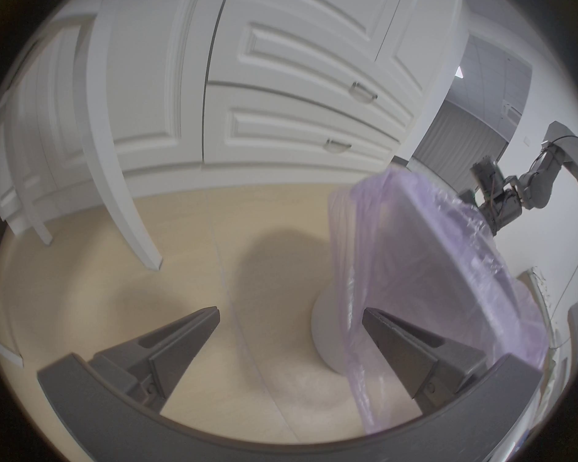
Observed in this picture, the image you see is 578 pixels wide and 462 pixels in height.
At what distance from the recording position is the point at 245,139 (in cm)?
34.3

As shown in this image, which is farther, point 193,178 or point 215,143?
point 193,178

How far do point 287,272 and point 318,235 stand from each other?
14.1 centimetres

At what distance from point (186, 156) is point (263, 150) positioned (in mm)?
192

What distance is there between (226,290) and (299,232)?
21.5 centimetres

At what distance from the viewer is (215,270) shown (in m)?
0.261

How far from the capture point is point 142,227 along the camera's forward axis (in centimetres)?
17.6

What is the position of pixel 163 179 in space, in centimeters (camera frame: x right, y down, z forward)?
(-30.6, -12.6, 31.6)

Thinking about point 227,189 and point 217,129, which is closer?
point 217,129

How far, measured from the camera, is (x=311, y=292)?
0.933ft

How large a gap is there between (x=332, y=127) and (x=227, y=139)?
0.982 ft

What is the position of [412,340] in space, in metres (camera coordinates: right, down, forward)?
(0.052, 0.046, 0.047)

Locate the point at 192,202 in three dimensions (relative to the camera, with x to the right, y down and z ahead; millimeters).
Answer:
(-239, -72, 353)

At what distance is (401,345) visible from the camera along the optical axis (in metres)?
0.051

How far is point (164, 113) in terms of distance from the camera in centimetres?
21.2

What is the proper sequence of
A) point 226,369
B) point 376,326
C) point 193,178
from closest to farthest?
1. point 376,326
2. point 226,369
3. point 193,178

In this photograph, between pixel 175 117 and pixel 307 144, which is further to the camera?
pixel 307 144

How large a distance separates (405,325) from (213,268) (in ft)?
0.917

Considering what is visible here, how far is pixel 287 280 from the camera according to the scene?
0.944 feet

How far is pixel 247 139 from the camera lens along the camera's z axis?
0.344 meters

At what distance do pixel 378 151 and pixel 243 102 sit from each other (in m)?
0.561

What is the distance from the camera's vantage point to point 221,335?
195 mm

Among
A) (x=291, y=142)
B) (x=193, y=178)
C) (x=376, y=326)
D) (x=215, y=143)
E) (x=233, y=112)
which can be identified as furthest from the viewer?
(x=291, y=142)
